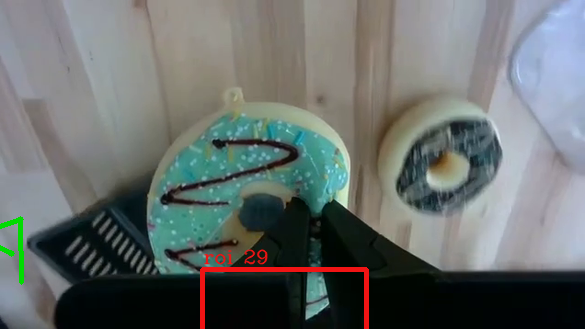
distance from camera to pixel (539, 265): 285 millimeters
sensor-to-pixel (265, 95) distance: 192 millimeters
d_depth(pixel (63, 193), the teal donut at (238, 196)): 112 millimeters
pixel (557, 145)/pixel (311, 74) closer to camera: pixel (311, 74)
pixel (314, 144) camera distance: 93 millimeters
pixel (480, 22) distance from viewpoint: 183 millimeters
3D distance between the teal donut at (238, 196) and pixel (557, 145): 257 millimeters
